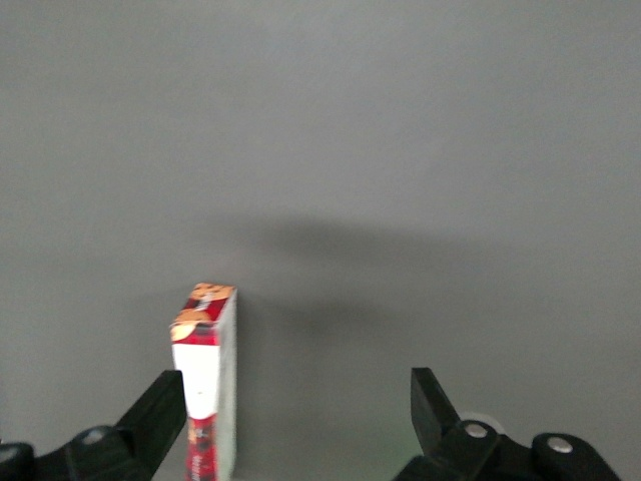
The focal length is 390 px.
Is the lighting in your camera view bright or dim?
Fairly dim
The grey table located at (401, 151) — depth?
Estimated at 362 millimetres.
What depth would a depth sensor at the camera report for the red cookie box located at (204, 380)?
Roughly 347 millimetres from the viewpoint.
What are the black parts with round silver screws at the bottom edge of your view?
They are the fingers of your gripper.
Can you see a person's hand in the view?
No
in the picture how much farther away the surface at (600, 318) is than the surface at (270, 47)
The surface at (600, 318) is farther by 73 millimetres.
